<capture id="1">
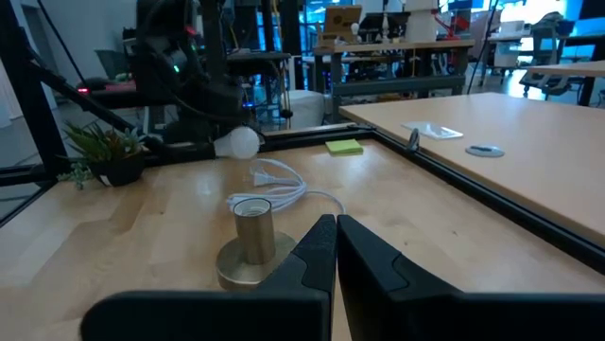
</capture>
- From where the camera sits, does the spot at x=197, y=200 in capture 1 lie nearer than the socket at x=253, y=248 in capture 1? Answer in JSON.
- {"answer": false}
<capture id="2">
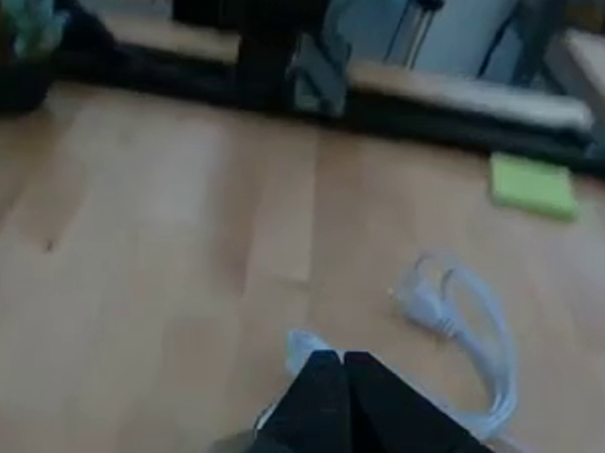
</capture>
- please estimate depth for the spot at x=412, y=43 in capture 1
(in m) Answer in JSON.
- {"answer_m": 2.415}
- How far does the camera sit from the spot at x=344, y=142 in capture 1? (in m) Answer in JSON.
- {"answer_m": 0.775}
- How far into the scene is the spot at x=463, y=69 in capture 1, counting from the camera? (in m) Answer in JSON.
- {"answer_m": 2.638}
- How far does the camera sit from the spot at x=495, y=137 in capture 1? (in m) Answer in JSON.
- {"answer_m": 0.759}
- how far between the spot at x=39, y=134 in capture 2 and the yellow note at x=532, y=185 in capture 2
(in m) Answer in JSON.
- {"answer_m": 0.446}
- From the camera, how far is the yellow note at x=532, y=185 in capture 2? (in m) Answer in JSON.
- {"answer_m": 0.616}
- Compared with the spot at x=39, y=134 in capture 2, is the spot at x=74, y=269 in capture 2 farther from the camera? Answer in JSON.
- {"answer": false}
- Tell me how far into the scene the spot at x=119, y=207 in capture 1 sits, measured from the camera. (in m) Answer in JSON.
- {"answer_m": 0.527}
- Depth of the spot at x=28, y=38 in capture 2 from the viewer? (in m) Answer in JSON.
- {"answer_m": 0.517}
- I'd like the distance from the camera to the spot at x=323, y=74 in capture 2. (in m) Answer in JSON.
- {"answer_m": 0.631}
